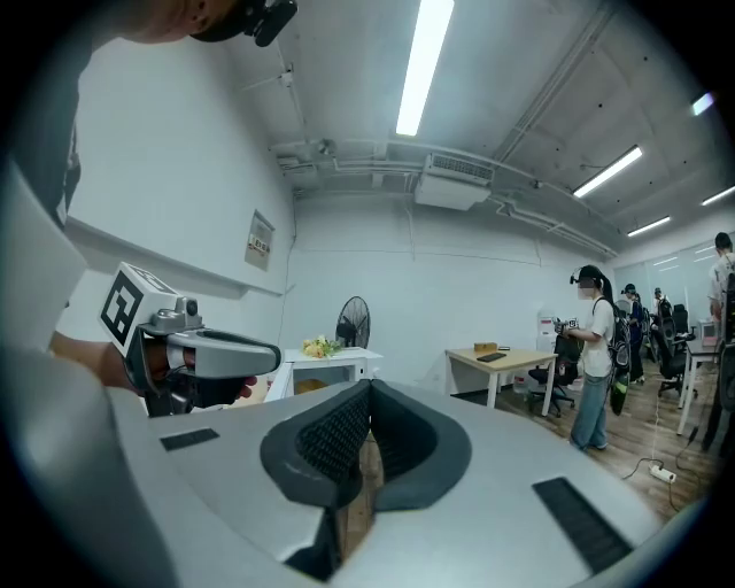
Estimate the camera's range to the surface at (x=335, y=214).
8.2 feet
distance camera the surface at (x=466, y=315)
7.7 feet
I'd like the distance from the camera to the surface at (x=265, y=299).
6.2 feet
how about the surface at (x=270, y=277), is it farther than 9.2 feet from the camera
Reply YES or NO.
NO
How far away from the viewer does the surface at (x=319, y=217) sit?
8.2 feet
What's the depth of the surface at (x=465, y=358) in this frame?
5.8 feet
